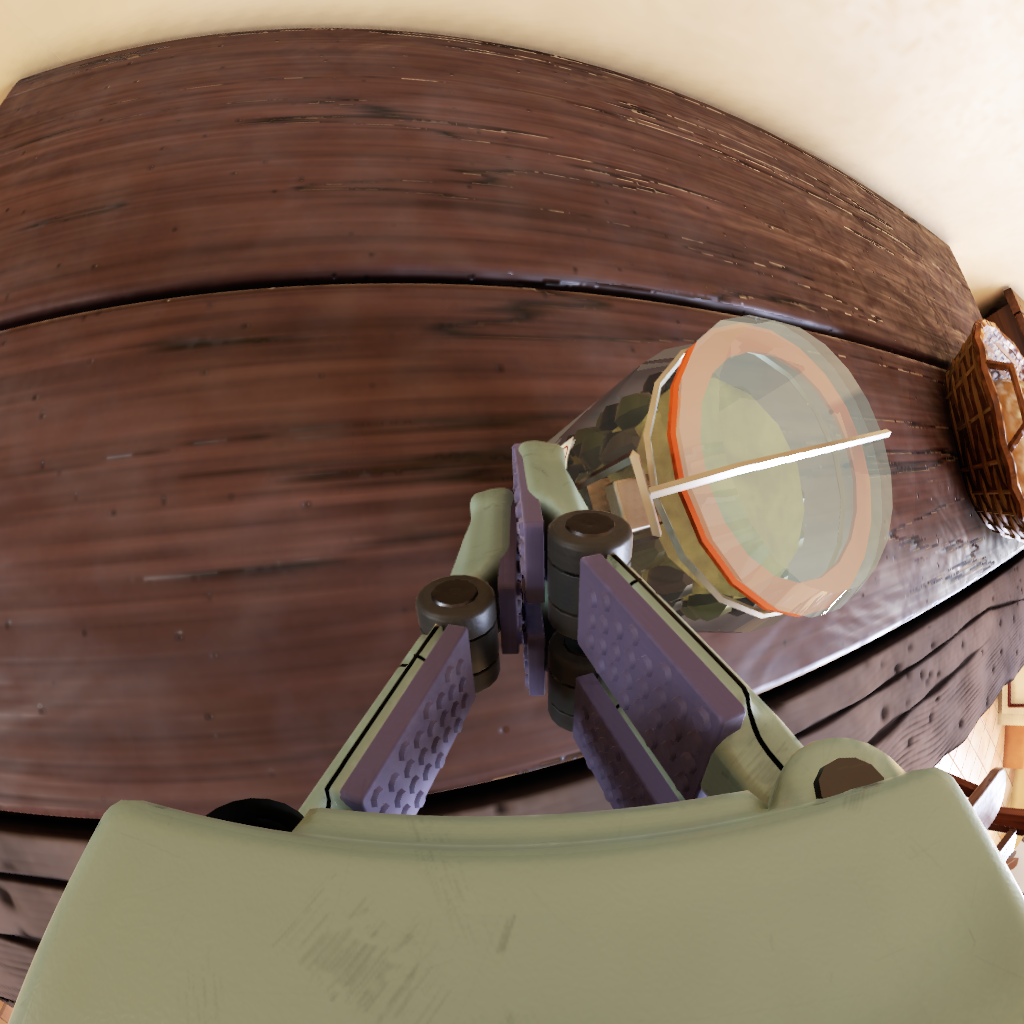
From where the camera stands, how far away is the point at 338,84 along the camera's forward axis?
266mm

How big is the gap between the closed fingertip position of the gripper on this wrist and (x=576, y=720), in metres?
0.049

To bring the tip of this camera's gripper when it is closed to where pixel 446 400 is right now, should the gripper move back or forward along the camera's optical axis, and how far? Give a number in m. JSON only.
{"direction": "forward", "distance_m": 0.115}

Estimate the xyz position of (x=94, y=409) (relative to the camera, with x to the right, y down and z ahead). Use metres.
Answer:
(-0.202, -0.050, 0.187)

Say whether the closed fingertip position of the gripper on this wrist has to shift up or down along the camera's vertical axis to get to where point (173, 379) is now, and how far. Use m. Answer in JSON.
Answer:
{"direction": "up", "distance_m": 0.072}

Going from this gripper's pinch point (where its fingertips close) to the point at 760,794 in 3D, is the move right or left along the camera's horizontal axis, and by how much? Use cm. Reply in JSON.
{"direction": "right", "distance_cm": 2.4}

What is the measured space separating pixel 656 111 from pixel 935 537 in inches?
19.10

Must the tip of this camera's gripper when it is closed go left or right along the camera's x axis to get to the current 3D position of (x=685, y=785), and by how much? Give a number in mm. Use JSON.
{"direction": "right", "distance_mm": 20}

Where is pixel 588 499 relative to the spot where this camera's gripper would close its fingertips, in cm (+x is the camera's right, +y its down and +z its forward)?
(1.8, -1.2, 0.5)

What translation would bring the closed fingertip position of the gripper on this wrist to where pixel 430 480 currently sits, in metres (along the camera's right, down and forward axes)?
(-0.039, -0.023, 0.105)

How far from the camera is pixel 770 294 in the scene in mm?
349

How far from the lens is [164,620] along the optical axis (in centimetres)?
18.5

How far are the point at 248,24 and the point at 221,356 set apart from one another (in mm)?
349

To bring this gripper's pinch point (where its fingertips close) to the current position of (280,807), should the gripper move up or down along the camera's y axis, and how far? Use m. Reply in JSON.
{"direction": "down", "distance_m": 0.026}

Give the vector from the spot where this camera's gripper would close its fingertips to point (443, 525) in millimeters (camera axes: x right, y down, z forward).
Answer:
(-33, -2, 103)

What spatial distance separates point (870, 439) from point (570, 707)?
0.121 m

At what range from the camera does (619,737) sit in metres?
0.077

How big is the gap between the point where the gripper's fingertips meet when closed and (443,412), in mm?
131

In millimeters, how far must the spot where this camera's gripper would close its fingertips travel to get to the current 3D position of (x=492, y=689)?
120

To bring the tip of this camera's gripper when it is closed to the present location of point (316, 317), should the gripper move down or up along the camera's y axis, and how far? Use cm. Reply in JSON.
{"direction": "up", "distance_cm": 10.6}
